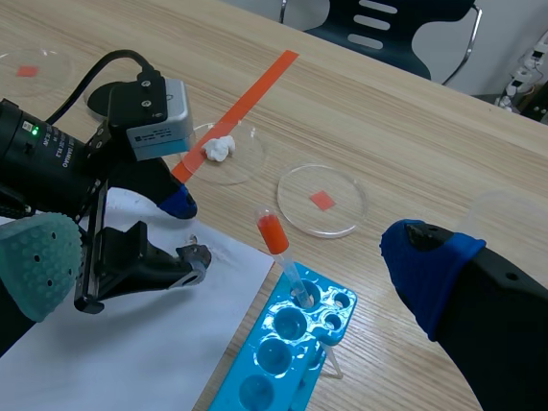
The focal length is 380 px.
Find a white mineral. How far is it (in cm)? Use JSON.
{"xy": [218, 147], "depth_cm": 38.2}
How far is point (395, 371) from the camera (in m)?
0.292
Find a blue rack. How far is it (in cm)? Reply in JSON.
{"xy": [271, 379], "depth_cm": 26.1}
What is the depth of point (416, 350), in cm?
30.3
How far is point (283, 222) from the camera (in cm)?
35.9
